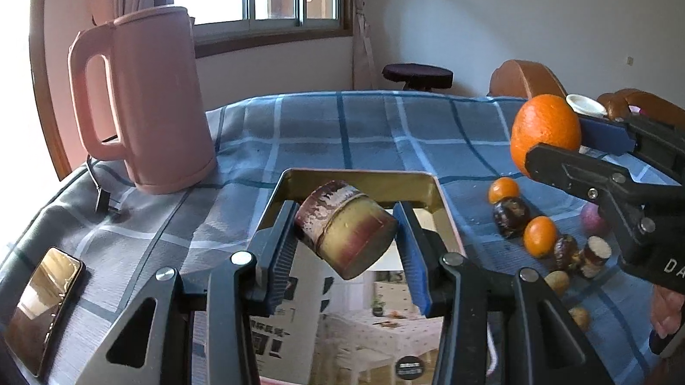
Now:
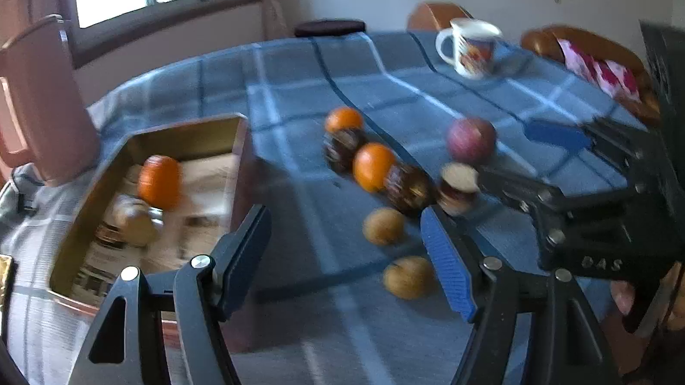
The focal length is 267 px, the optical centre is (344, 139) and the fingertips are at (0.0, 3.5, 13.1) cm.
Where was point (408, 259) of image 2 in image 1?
[576, 309]
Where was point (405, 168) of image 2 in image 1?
[568, 238]
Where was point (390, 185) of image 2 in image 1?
[557, 252]
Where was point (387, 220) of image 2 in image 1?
[560, 279]
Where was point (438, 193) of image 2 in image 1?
[583, 259]
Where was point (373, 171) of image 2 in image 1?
[543, 239]
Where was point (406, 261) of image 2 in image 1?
[576, 310]
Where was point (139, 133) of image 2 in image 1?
[306, 170]
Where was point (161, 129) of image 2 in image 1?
[339, 170]
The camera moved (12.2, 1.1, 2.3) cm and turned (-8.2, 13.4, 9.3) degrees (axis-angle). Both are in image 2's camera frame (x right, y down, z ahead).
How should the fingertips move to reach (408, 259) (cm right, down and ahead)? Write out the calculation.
Match in image 1: (576, 309)
Lens distortion: too large to triangulate
Depth ≈ 13.9 cm
Right of the camera ≈ 3.7 cm
Down from the camera ≈ 6.9 cm
From the fingertips = (right, down, depth) − fingertips = (3.7, 6.9, 13.9) − (0.0, 3.5, 13.1) = (3.7, 3.4, 0.8) cm
Is that point where the fingertips would close? no
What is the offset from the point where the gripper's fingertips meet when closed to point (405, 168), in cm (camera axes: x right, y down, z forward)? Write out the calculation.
Match in image 1: (568, 238)
Lens distortion: too large to triangulate
Depth ≈ 19.1 cm
Right of the camera = (x − centre x) × depth ÷ focal length = (405 − 344) × 19.1 ÷ 267 = 4.4 cm
Down from the camera = (y − centre y) × depth ÷ focal length = (168 − 139) × 19.1 ÷ 267 = 2.1 cm
From the fingertips = (right, down, depth) − fingertips = (4.4, 2.1, 19.1) − (0.0, 3.5, 13.1) = (4.4, -1.4, 6.0) cm
Is that point where the fingertips would close? no
